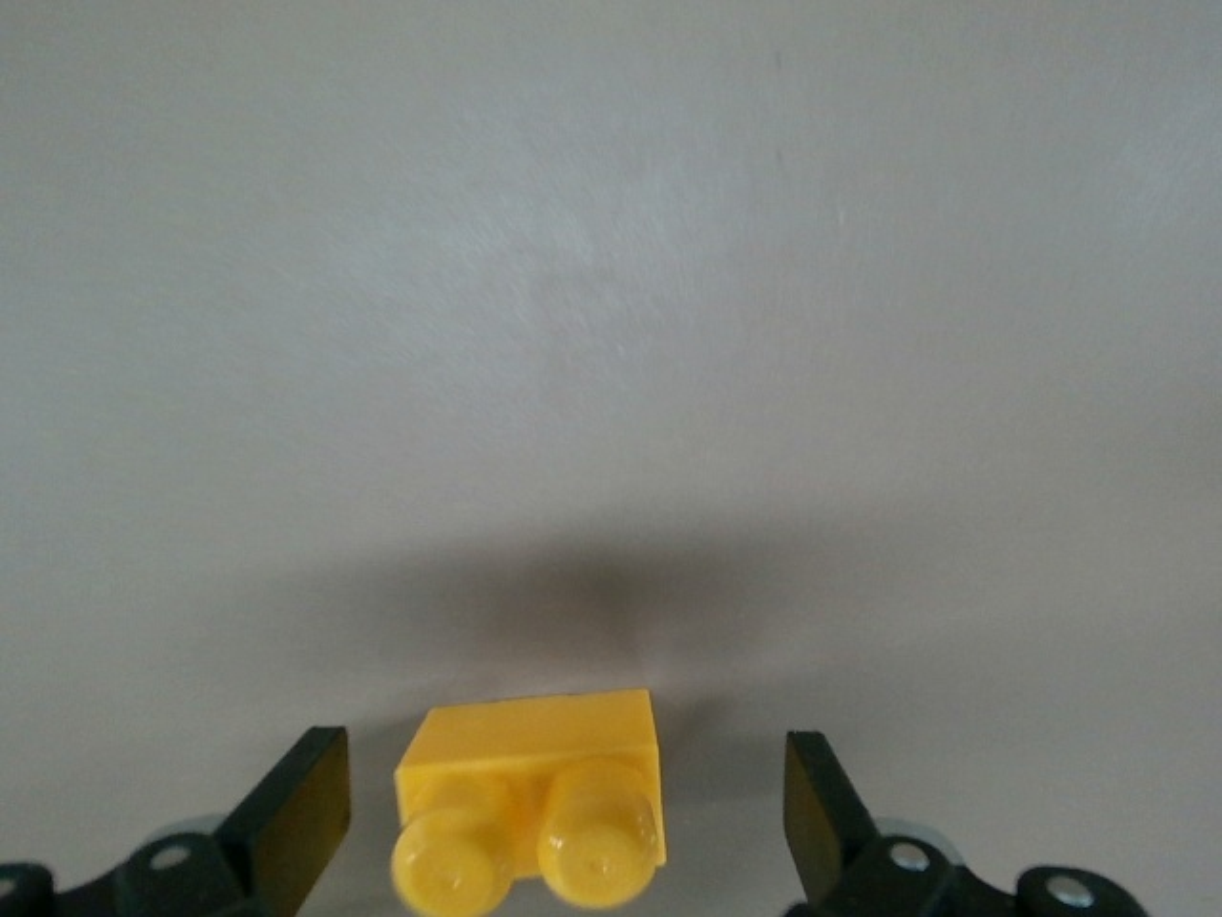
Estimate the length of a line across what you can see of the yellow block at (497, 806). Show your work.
Physical size: about 6.1 cm
Edges: (399, 814), (660, 795)
Apparent size = sqrt((660 - 399)^2 + (814 - 795)^2) = 262 px
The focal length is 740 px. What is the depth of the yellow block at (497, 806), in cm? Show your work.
Distance = focal length * physical size / apparent size = 740 * 6.1 / 262 = 17.2 cm
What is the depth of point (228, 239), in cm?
19.3
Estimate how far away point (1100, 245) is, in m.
0.204
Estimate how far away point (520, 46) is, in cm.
19.3
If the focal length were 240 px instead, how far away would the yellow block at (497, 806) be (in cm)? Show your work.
Distance = focal length * physical size / apparent size = 240 * 6.1 / 262 = 5.6 cm
